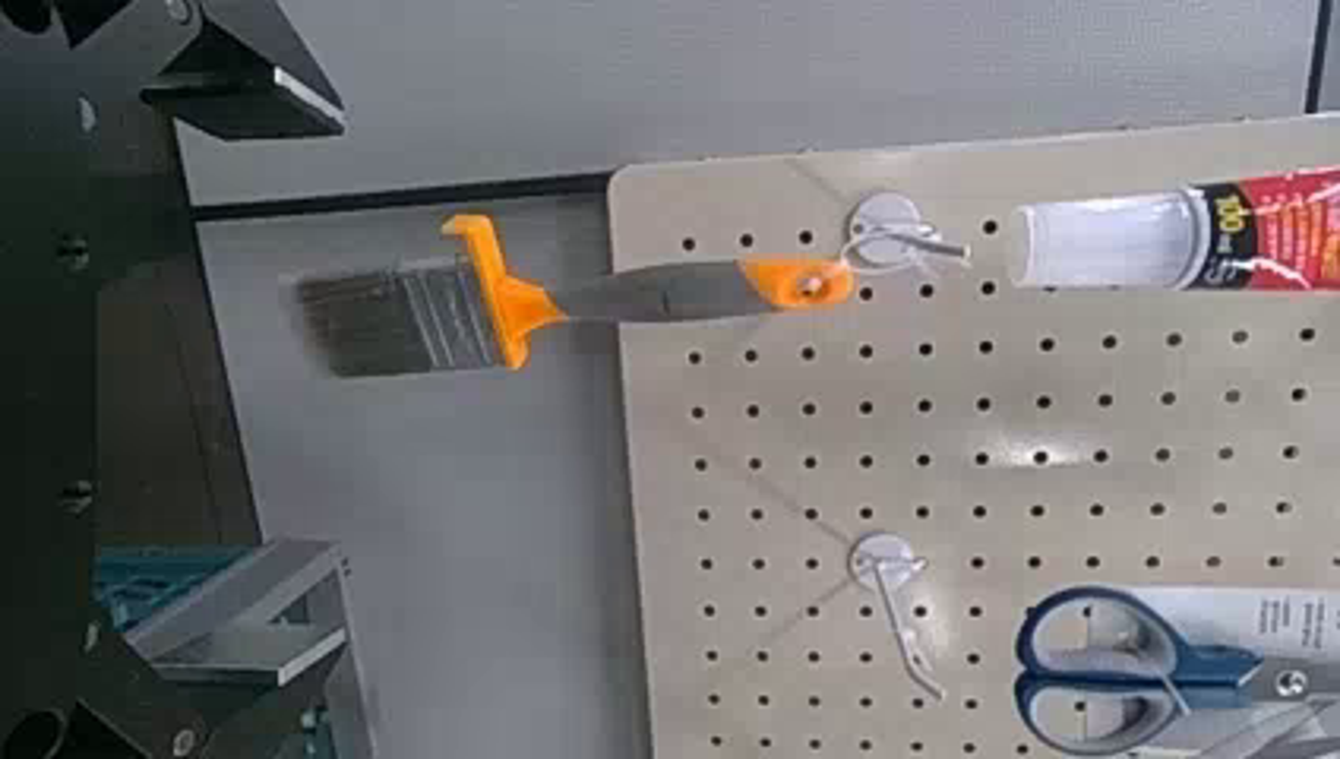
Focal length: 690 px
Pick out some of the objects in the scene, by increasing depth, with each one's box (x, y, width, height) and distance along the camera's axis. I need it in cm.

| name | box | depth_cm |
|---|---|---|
| gray metal frame | [126, 538, 250, 221] | 25.2 |
| blue scissors | [1014, 588, 326, 168] | 27.0 |
| white pegboard hook | [838, 193, 132, 85] | 32.7 |
| beige pegboard | [610, 117, 730, 642] | 34.5 |
| white pegboard hook | [850, 534, 95, 168] | 36.5 |

